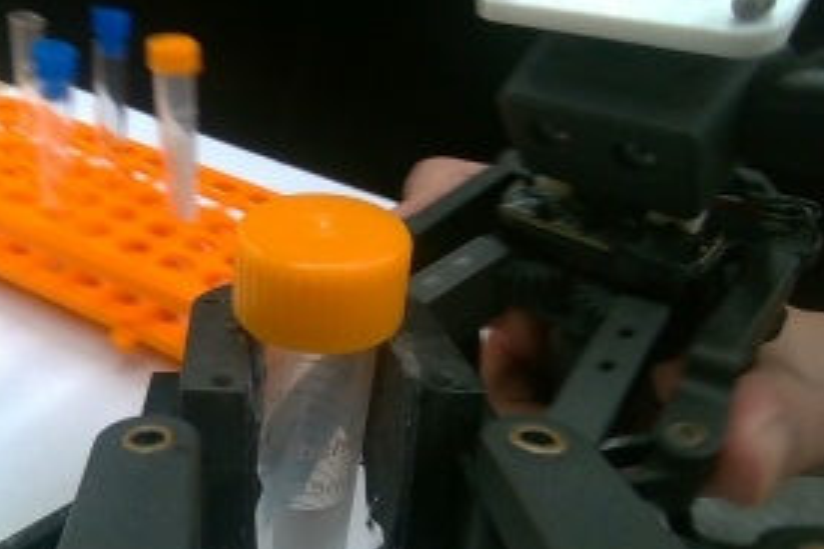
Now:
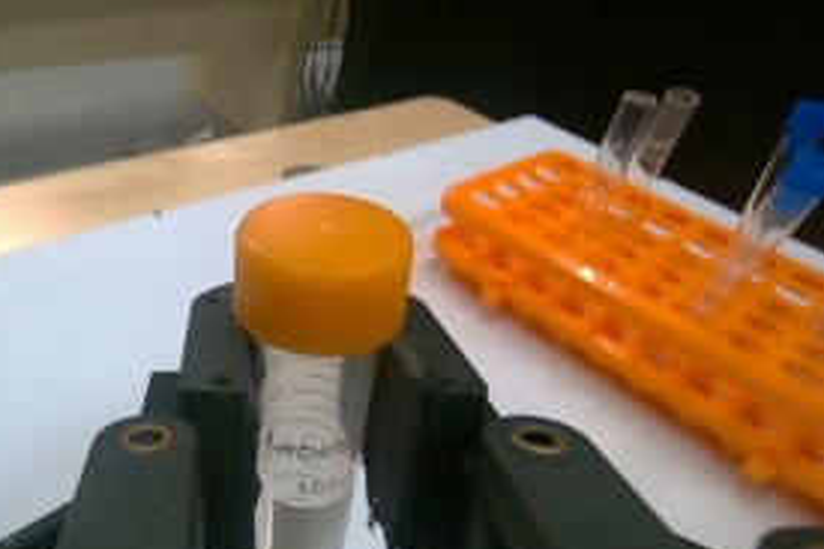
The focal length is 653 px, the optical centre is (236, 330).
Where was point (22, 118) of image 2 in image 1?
out of view
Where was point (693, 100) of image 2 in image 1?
[36, 20]
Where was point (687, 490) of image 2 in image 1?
[72, 375]
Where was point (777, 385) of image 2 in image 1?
[111, 259]
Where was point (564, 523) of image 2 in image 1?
on the gripper
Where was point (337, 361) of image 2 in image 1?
moved
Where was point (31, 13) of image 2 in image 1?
out of view
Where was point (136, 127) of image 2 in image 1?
out of view
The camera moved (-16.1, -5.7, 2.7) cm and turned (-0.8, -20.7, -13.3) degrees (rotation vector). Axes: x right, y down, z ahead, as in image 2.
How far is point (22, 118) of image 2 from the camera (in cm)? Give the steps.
In image 1: out of view, so can't triangulate
Estimated depth ≈ 195.3 cm
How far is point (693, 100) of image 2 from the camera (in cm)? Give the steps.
In image 1: (36, 20)
Lens distortion: small
With the camera's turn undone = (36, 20) rotated by (0.8, 20.7, 13.3) degrees = (351, 6)
Disparity in x = 351 - 693 = -342 px
Pixels from centre = 351 - 236 = 115 px
Depth = (focal length · move right - pixels from centre · move ahead) / disparity = (653 · (-16.1) - 115 · 2.7) / (-342) = (-10513.3 - 310.5) / (-342) = -10823.8 / (-342) = 31.6 cm
